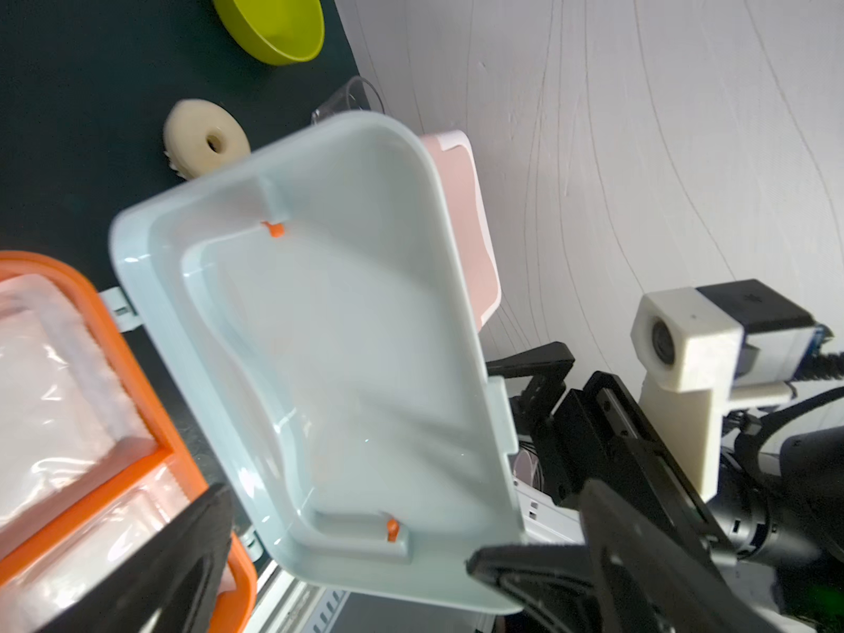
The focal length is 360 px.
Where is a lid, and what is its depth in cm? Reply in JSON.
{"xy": [311, 326], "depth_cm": 17.1}
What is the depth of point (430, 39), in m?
0.472
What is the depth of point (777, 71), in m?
0.335
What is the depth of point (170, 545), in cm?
7.2
